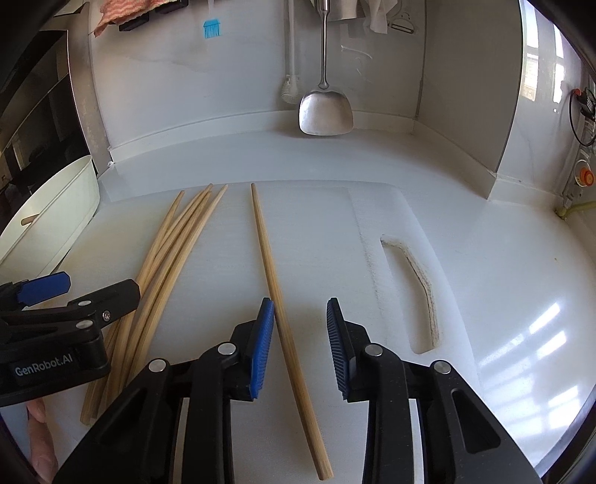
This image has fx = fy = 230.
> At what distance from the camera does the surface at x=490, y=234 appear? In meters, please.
0.191 m
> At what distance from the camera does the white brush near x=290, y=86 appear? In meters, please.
0.345 m
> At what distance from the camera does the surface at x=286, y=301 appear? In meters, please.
0.134 m
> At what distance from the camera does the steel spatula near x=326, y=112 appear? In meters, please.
0.328 m
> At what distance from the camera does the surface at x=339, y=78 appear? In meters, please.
0.345 m
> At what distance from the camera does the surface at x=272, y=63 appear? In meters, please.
0.320 m
